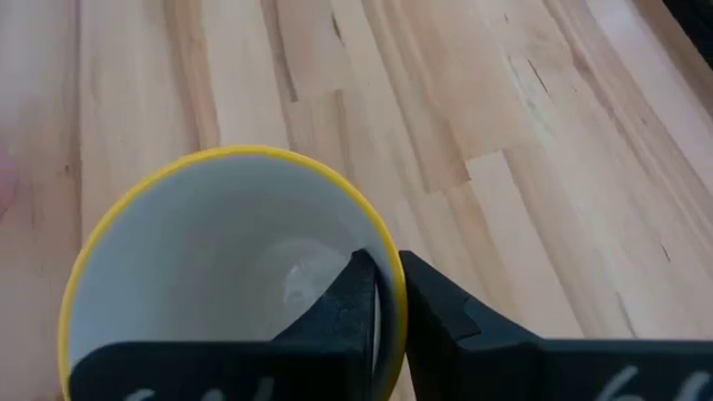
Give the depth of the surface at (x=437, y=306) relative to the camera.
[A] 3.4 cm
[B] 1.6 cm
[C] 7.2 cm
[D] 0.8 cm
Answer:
[C] 7.2 cm
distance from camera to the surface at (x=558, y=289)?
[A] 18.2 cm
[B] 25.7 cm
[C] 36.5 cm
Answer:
[A] 18.2 cm
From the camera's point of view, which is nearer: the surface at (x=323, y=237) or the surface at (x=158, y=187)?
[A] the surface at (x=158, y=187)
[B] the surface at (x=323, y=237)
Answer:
[A] the surface at (x=158, y=187)
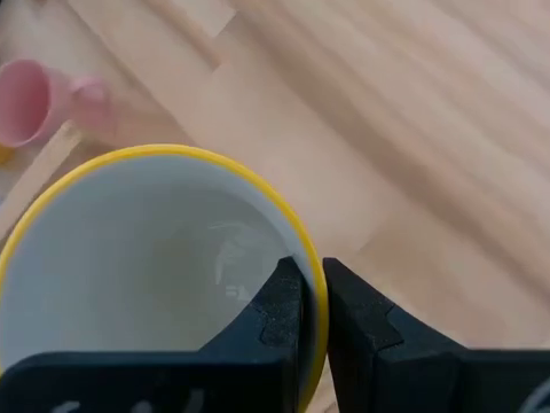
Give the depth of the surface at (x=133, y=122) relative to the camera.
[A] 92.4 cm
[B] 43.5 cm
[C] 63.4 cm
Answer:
[B] 43.5 cm
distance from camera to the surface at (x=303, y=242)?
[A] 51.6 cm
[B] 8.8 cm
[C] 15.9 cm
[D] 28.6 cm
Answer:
[B] 8.8 cm
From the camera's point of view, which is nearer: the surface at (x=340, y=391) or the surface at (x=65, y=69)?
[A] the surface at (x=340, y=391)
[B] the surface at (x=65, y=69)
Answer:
[A] the surface at (x=340, y=391)
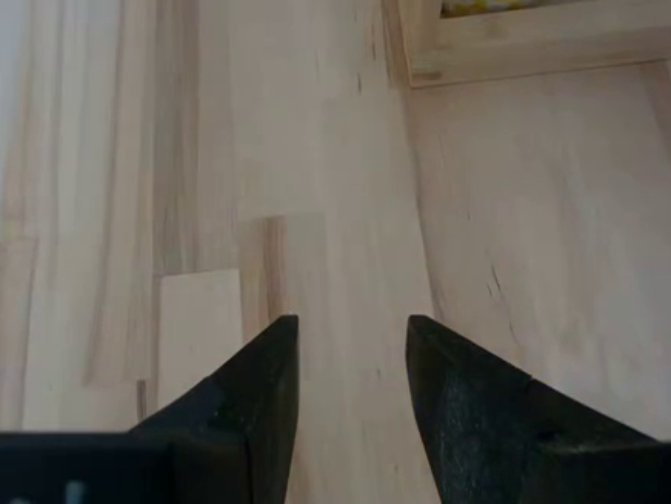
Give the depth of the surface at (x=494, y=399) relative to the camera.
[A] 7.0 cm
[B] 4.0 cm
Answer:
[A] 7.0 cm
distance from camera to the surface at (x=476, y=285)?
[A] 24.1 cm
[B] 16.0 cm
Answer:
[A] 24.1 cm
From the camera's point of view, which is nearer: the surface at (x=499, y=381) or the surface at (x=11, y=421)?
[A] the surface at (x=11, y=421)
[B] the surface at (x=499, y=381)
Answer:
[B] the surface at (x=499, y=381)
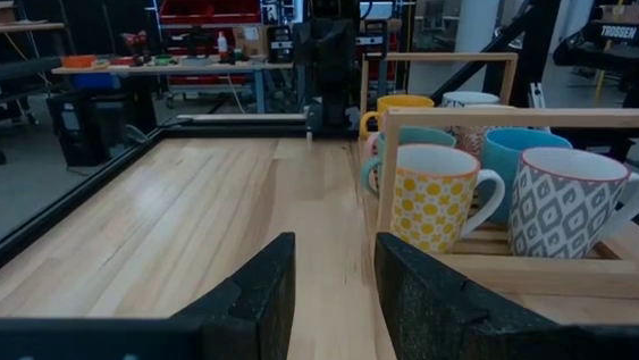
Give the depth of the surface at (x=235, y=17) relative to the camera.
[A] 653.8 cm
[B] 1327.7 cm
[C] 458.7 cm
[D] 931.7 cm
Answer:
[C] 458.7 cm
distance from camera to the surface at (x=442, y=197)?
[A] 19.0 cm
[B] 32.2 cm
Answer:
[B] 32.2 cm
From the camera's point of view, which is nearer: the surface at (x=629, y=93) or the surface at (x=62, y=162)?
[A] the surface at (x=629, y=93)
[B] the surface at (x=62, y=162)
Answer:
[A] the surface at (x=629, y=93)
